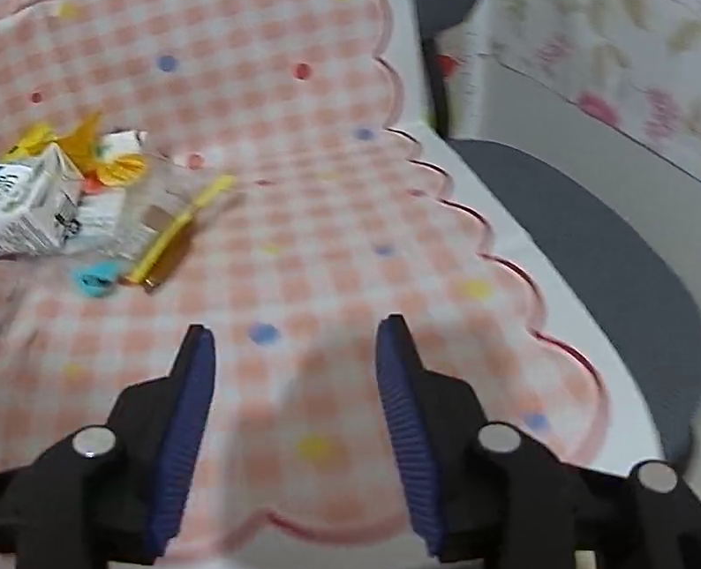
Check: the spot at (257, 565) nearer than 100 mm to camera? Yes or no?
no
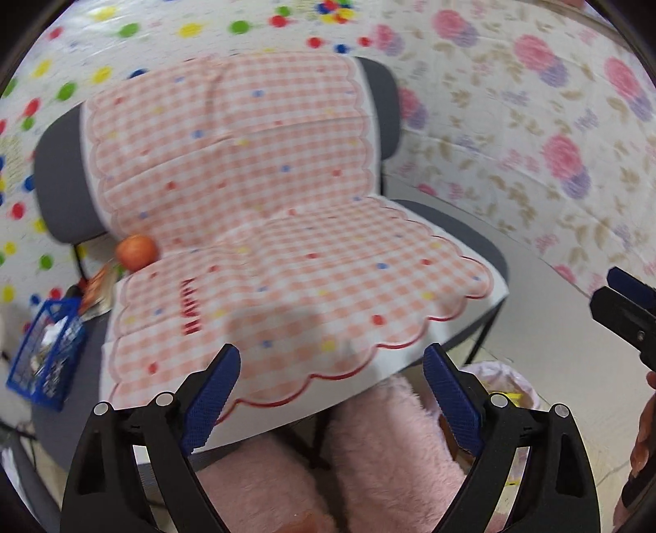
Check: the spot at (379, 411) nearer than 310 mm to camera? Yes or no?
yes
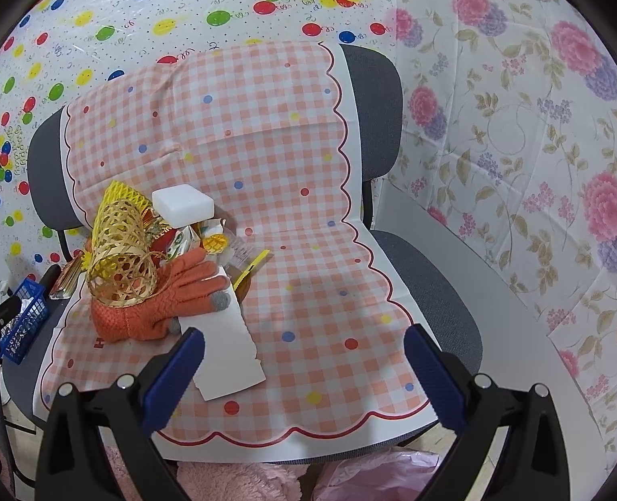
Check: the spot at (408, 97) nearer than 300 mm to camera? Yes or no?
no
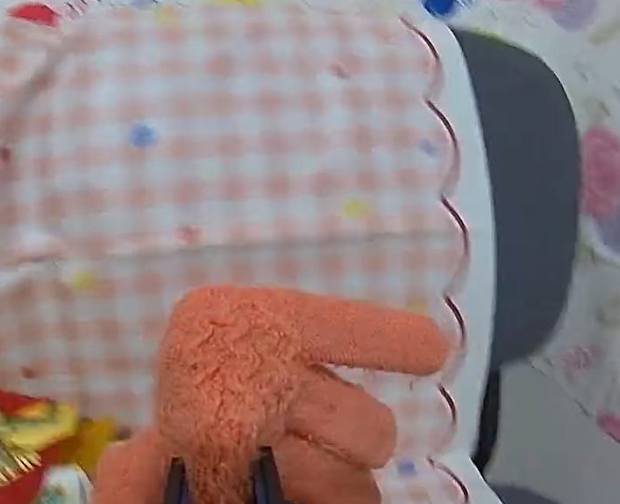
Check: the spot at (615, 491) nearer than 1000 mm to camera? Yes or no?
yes
